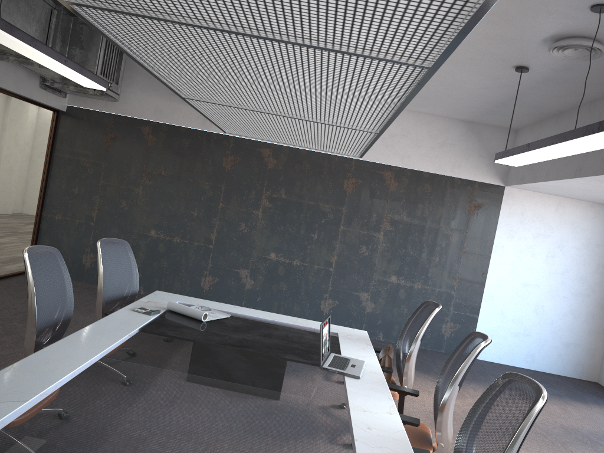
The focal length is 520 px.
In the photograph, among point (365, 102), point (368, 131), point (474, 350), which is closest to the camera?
point (365, 102)

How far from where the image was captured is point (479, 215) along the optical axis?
7.56 m

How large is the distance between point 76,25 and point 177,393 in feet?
15.3

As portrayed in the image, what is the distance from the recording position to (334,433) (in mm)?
2380

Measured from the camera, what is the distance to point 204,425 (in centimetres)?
221

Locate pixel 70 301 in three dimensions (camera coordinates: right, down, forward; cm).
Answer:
(-158, 51, 356)

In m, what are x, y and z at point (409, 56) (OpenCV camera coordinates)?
(0.37, -0.59, 1.81)

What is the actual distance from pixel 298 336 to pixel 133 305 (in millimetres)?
1271

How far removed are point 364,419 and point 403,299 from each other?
5166 millimetres

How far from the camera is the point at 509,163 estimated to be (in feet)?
15.5

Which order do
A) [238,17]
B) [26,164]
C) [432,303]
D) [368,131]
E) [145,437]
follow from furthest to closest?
[26,164]
[432,303]
[368,131]
[145,437]
[238,17]

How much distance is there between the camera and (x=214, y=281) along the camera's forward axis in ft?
25.3

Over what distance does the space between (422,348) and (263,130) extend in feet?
14.9

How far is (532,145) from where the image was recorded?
400cm

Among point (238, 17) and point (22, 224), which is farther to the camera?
point (22, 224)

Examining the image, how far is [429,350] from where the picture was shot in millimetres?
7634

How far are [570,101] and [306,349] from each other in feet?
13.3

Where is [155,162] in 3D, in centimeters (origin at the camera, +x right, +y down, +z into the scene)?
(-215, -94, 768)

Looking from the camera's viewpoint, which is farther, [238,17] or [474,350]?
[474,350]

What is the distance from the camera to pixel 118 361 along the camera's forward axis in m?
2.76

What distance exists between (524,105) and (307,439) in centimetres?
517

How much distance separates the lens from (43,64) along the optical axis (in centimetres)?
413
